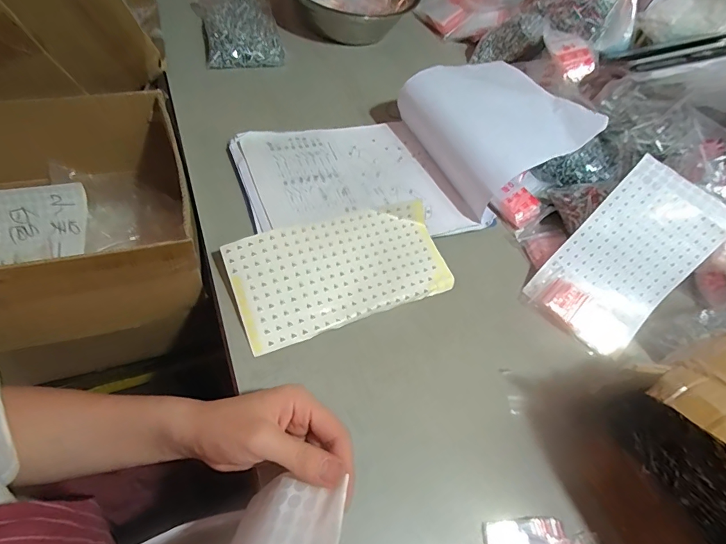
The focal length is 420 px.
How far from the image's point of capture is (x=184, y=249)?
397mm

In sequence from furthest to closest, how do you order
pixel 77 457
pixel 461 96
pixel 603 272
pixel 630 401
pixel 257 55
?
pixel 257 55 → pixel 461 96 → pixel 603 272 → pixel 630 401 → pixel 77 457

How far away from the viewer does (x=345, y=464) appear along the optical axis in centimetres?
29.4

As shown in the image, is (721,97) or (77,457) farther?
(721,97)

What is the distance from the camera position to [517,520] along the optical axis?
362mm

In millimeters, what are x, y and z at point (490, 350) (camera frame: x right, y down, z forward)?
(134, 83, 452)

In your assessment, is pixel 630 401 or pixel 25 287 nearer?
pixel 25 287

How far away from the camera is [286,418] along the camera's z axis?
309 mm

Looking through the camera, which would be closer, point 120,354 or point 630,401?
point 630,401

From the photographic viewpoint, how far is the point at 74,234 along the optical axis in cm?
53.7

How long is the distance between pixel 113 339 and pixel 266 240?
0.22 metres

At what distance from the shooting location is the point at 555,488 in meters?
0.39

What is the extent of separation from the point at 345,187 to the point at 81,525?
0.42m

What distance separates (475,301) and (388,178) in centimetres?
19.8

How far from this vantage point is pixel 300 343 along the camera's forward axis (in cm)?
41.3

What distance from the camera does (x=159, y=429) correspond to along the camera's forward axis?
1.043ft

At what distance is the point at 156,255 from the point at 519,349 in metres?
0.39

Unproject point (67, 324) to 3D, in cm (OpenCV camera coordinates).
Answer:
(-31.2, 5.6, 42.0)

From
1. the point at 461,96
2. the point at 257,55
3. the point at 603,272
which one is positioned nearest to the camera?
the point at 603,272

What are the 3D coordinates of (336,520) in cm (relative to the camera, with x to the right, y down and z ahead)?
(-1.8, 16.2, 27.1)

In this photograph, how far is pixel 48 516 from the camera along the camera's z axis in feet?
0.82

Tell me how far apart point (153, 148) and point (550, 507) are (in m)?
0.61

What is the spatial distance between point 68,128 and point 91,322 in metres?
0.25
